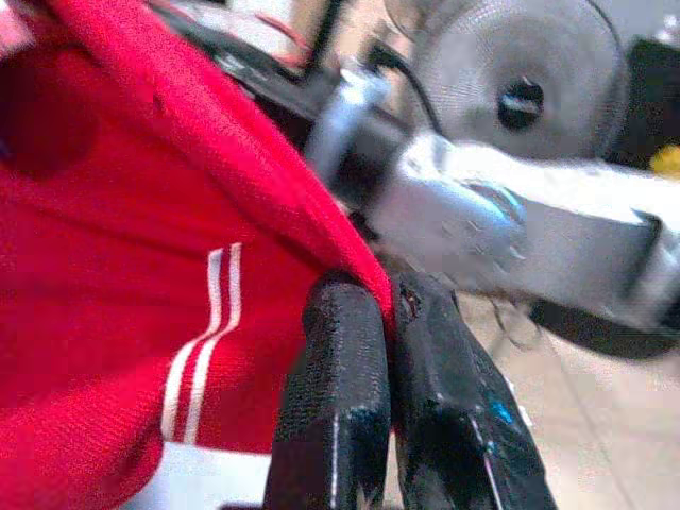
(1) The spot at (657,242) and the spot at (385,376): which is further from the camera?
Solution: the spot at (657,242)
(2) What's the distance from my viewpoint to the spot at (214,130), in inches?
Solution: about 3.1 inches
(3) Which one is more distant from the lens: the spot at (158,221) or the spot at (231,413)?
Solution: the spot at (158,221)
(4) Estimate the camera's range to the spot at (220,247). [inches]
Solution: about 4.9 inches
(5) If you stretched a string from the spot at (231,413) straight to the spot at (158,221), how long would it be, in inches?
Solution: about 2.5 inches
(6) What's the distance from my viewpoint to the spot at (174,231), in inches?
Solution: about 5.1 inches
(7) Measure the spot at (657,242) to the spot at (220,247), straight line. [inches]
Solution: about 6.4 inches
